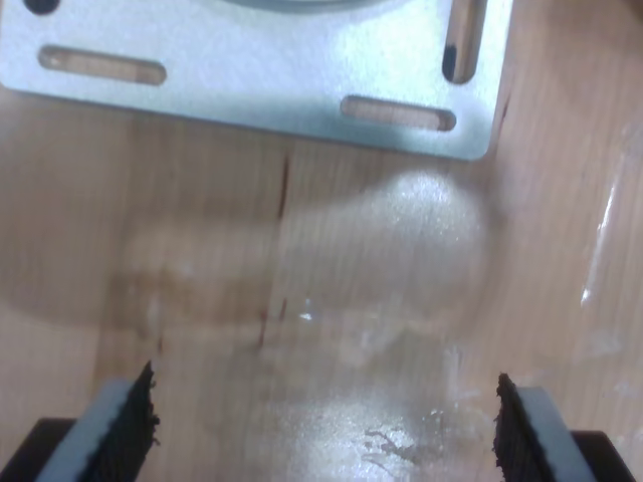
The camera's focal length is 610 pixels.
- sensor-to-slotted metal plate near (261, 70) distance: 15.8 centimeters.
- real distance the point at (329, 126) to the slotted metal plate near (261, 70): 2.2 centimeters.
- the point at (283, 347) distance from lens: 17.0 centimeters.
